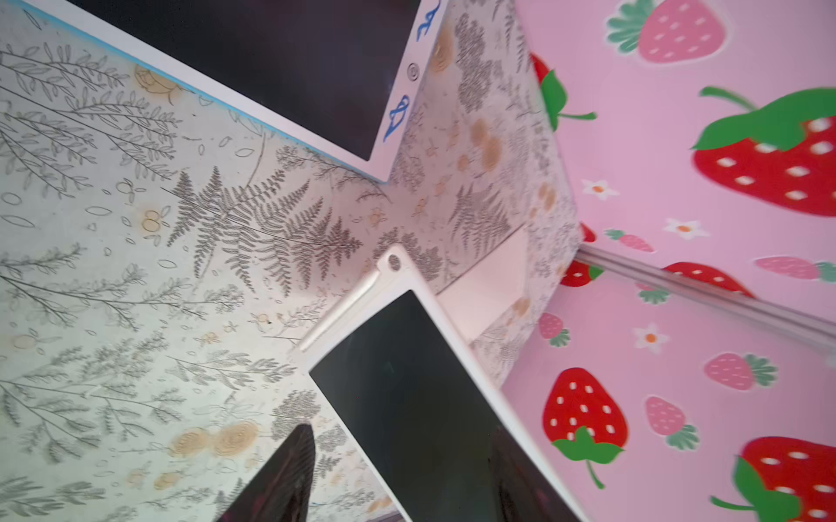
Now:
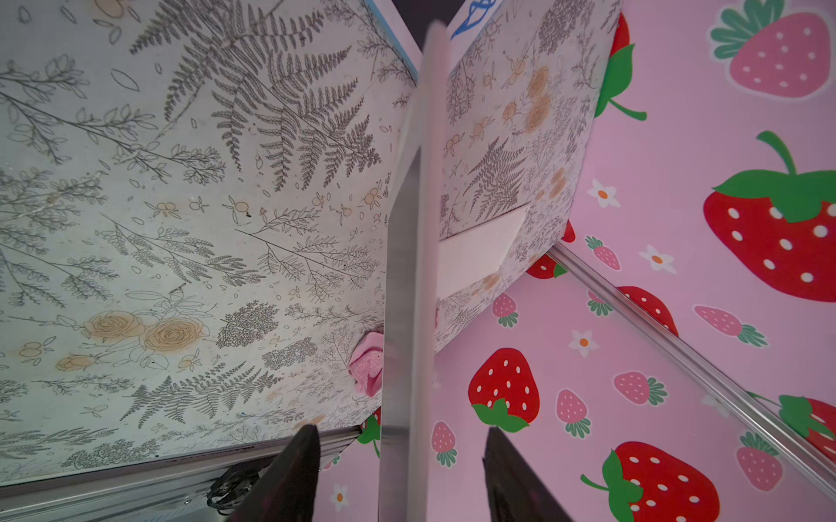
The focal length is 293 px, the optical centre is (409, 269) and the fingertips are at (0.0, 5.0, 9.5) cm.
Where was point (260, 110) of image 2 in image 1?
[257, 246]
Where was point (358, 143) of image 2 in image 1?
[338, 239]
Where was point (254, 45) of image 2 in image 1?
[242, 208]
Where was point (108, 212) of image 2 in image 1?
[171, 353]
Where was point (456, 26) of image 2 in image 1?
[384, 131]
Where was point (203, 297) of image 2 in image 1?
[251, 399]
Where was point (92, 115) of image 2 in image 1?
[151, 293]
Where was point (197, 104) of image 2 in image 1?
[214, 260]
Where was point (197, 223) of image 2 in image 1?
[232, 341]
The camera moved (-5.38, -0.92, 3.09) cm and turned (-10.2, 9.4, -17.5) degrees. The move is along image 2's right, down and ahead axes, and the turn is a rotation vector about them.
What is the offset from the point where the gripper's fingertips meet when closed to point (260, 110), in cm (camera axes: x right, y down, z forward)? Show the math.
Match in image 1: (257, 246)
Lens distortion: small
With the camera's turn undone = (257, 246) rotated by (10.2, -9.4, 17.5) degrees = (206, 127)
Disparity in x = 206 - 260 = -54 px
Pixels from centre = 206 - 409 = -203 px
Depth = (focal length * move right - pixels from centre * move ahead) / disparity = (293 * (-5.38) - (-203) * 3.09) / (-54) = (-1576.34 - (-627.27)) / (-54) = -949.07 / (-54) = 17.6 cm
Right of the camera ~ -9.0 cm
Down from the camera ~ -9.0 cm
From the fingertips = (right, down, depth) - fingertips = (-9.0, -9.0, 17.6) - (0.0, 5.0, 9.5) = (-9.0, -14.0, 8.1) cm
Is that point where the fingertips would close? no
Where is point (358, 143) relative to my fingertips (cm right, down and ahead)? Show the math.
Match in image 1: (338, 239)
Lens distortion: small
With the camera's turn undone = (338, 239) rotated by (10.2, -9.4, 17.5) degrees = (303, 152)
Disparity in x = 303 - 358 = -55 px
Pixels from centre = 303 - 409 = -106 px
Depth = (focal length * move right - pixels from centre * move ahead) / disparity = (293 * (-5.38) - (-106) * 3.09) / (-55) = (-1576.34 - (-327.54)) / (-55) = -1248.8 / (-55) = 22.7 cm
Right of the camera ~ -4.0 cm
Down from the camera ~ -9.1 cm
From the fingertips = (right, down, depth) - fingertips = (-4.0, -9.1, 22.7) - (0.0, 5.0, 9.5) = (-4.0, -14.1, 13.2) cm
Is that point where the fingertips would close? no
